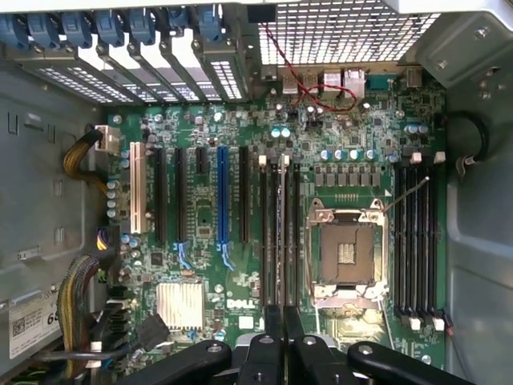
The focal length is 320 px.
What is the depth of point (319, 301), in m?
0.293
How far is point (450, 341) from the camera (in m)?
0.283
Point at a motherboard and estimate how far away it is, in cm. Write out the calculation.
Position in the image: (276, 200)
Edge pixels: (120, 226), (444, 220)
Size in the image = sqrt((444 - 120)^2 + (226 - 220)^2) = 324 px
True size: about 30.8 cm
Depth = focal length * true size / size in the image = 320 * 30.8 / 324 = 30.4 cm
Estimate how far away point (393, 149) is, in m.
0.293
